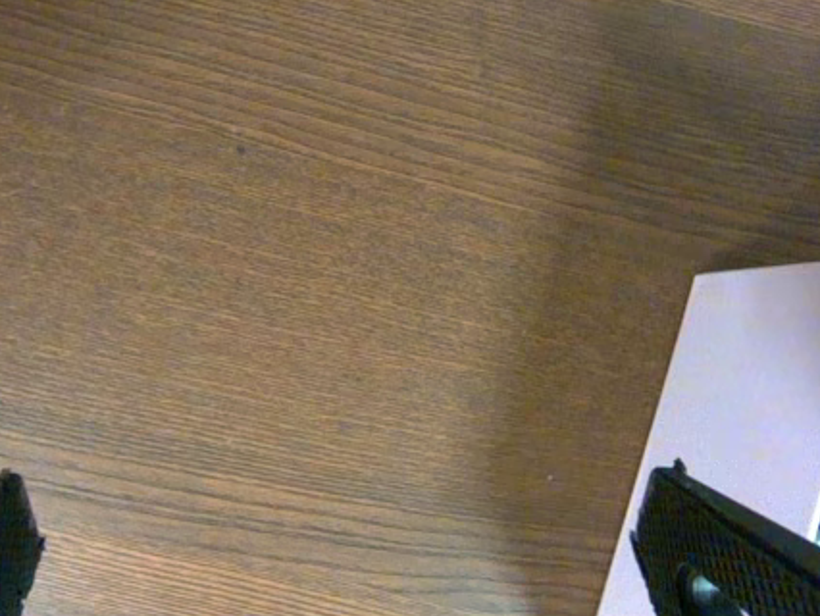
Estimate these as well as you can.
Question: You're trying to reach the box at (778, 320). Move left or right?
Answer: Confirmed: right.

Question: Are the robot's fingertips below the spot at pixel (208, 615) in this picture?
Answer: No.

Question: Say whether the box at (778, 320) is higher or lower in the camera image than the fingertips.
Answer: In the camera image, the box at (778, 320) appears higher than the fingertips.

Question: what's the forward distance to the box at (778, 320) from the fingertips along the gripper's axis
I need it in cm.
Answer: It's 11.2 cm.

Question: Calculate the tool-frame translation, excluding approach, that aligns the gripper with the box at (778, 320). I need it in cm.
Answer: Shift 14.8 cm right and 3.1 cm down.

